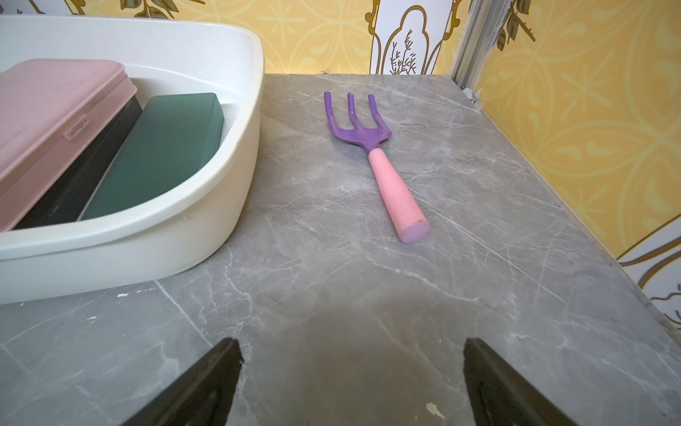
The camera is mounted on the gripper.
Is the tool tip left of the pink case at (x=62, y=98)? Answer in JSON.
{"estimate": false}
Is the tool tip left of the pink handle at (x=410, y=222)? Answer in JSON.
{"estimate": true}
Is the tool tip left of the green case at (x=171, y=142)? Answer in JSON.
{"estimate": false}
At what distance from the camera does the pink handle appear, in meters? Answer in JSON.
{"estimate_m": 0.191}
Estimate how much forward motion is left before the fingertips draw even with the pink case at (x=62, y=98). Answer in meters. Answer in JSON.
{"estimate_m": 0.151}
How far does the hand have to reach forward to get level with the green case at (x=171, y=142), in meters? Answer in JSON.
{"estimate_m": 0.159}
